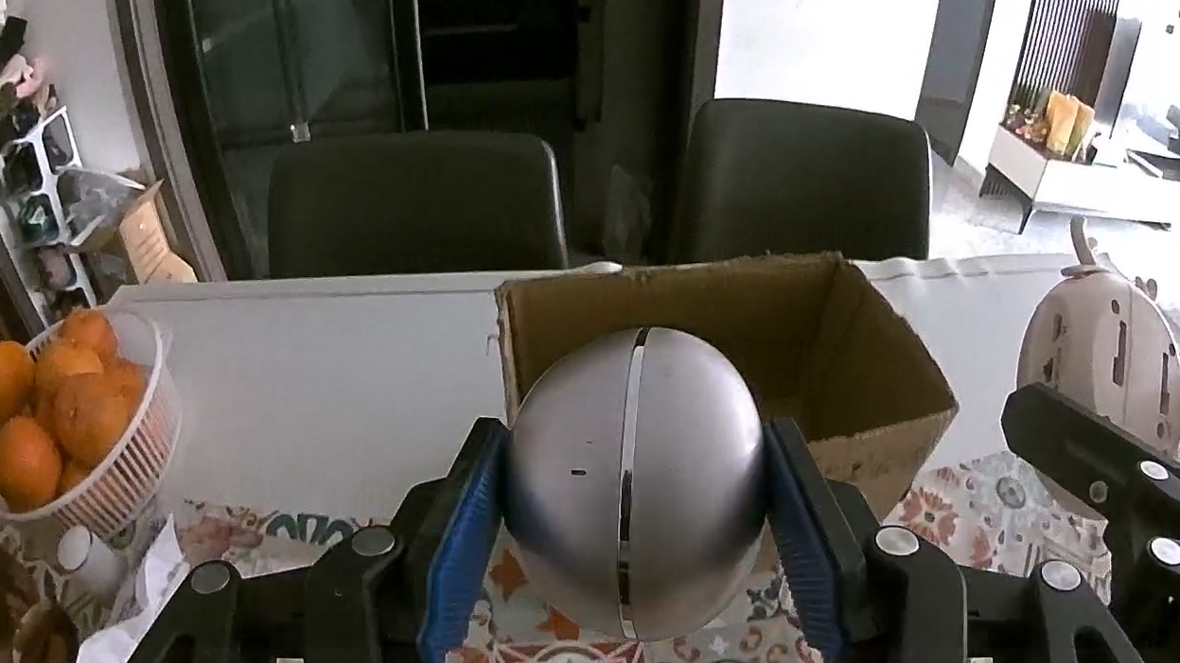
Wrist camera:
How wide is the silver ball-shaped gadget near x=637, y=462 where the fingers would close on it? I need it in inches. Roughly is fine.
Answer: roughly 2 inches
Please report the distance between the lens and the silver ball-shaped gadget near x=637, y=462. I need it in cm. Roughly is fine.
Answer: roughly 10 centimetres
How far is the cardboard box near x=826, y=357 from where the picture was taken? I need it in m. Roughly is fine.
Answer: roughly 0.41 metres
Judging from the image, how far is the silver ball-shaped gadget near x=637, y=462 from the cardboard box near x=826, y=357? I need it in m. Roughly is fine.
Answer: roughly 0.35 metres
